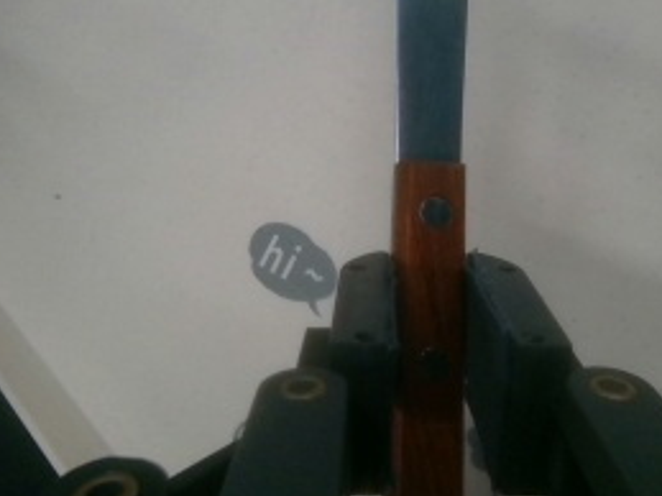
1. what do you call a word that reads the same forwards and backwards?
it's called a palindrome, like "level".
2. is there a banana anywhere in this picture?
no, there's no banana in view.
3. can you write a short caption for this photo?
a robot gripper grasps a wooden-handled metal tool above a pale surface with a little speech bubble on it.
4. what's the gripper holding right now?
a wooden handle with a metal blade
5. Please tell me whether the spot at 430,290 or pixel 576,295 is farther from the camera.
Pixel 576,295 is the farther one.
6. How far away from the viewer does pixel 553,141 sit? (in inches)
Around 5.2 in.
